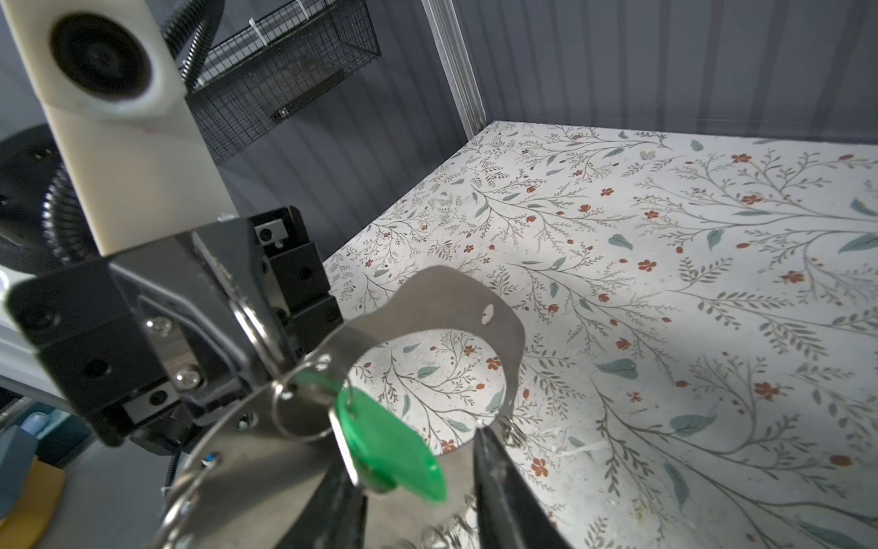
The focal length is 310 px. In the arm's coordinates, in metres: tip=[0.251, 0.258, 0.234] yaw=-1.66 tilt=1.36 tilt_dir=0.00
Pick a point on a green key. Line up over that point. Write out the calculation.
Green key: at (394, 460)
Where the gripper would land: (419, 443)
Offset right in the picture ~ 0.003 m
Offset up in the picture ~ -0.013 m
Picture right, in the arm's axes = (cos(yaw), sin(yaw)) = (cos(-1.66), sin(-1.66)) = (-0.089, -0.996)
Picture up, in the arm's axes = (-sin(yaw), cos(yaw)) = (0.996, -0.089)
Move = offset right * picture right + offset up * picture up = 0.003 * (-0.089, -0.996) + (-0.013) * (0.996, -0.089) = (-0.013, -0.002) m
New position = tip + move = (0.251, 0.258) + (-0.013, -0.002) = (0.238, 0.256) m
Distance to move = sqrt((-0.013)**2 + (-0.002)**2) = 0.013 m
Lined up before the move (within 0.02 m)? 0.013 < 0.02, so yes
